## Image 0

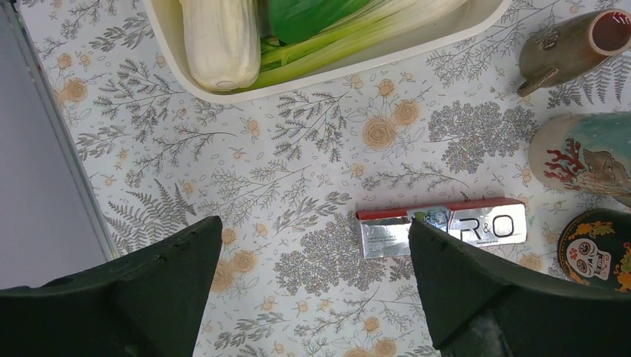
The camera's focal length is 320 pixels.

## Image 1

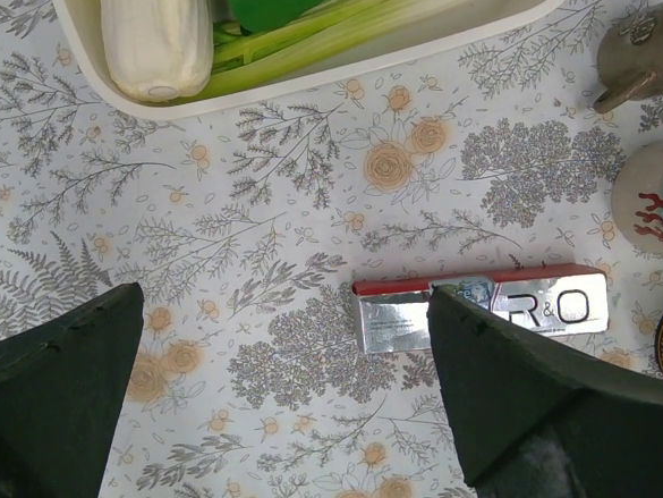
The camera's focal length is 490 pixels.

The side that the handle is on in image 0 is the right.
